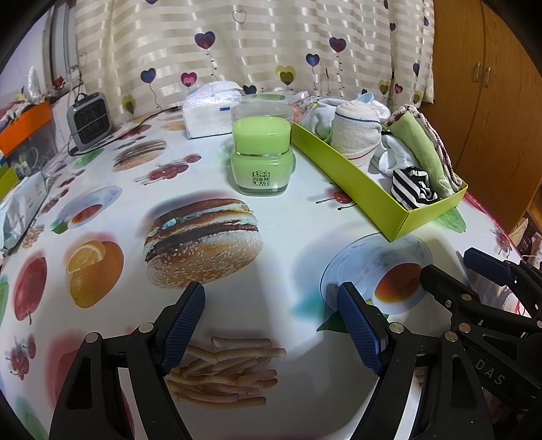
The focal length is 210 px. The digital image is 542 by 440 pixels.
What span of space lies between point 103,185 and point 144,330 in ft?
0.81

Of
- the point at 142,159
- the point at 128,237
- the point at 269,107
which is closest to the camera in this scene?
the point at 128,237

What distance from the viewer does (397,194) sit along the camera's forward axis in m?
0.17

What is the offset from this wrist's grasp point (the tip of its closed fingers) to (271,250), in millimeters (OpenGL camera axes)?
(1, 20, -13)

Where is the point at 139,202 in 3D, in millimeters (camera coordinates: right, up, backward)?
(-133, 27, -180)

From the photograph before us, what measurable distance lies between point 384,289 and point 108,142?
555 mm

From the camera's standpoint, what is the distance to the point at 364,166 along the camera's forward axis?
0.19 metres

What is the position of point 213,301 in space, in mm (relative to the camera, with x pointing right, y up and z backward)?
(-34, -43, -117)

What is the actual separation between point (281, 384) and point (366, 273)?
3.52 inches

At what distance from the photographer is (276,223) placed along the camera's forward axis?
162mm

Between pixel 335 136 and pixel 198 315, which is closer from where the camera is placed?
pixel 198 315

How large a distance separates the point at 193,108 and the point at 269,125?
16.5cm

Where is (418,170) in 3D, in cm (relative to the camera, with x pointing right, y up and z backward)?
(14.7, 6.0, -16.3)

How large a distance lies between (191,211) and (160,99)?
0.52 m

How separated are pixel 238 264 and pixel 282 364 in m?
0.07

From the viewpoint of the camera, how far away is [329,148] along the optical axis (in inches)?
7.33

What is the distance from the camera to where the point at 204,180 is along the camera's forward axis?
202 millimetres

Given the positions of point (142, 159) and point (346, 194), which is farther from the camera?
point (142, 159)

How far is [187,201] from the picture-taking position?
18.0cm

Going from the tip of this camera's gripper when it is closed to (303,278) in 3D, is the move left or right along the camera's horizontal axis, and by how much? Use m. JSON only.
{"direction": "right", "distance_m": 0.021}

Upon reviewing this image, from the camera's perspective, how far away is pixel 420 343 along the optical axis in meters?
0.06

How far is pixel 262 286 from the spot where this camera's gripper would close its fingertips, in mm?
8

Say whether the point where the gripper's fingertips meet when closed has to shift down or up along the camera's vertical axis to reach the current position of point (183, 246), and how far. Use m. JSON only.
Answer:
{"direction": "up", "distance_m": 0.023}

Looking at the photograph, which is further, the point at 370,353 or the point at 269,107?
the point at 269,107

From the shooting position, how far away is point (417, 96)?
2.013ft

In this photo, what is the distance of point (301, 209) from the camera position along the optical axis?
0.17 metres

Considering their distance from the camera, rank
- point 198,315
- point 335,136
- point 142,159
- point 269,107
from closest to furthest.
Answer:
point 198,315 < point 335,136 < point 269,107 < point 142,159
